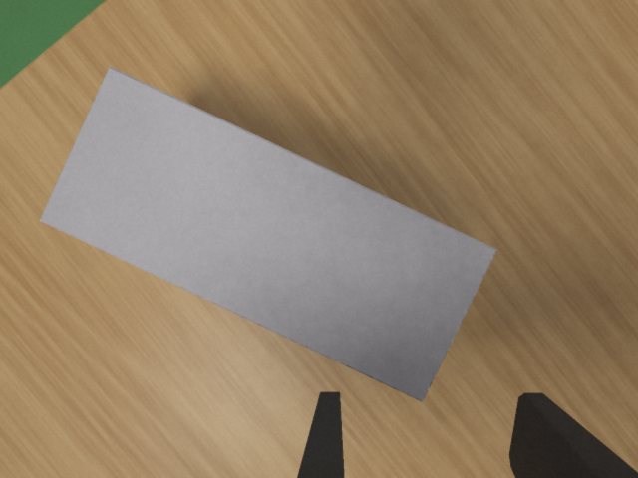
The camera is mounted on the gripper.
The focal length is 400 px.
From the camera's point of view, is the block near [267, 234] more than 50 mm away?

yes

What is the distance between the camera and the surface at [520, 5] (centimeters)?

10.5 cm

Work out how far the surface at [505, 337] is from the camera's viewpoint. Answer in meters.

0.107 m

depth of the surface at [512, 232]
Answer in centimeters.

10.6 cm

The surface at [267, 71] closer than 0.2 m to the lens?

yes

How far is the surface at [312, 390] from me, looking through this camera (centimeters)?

10.8 cm

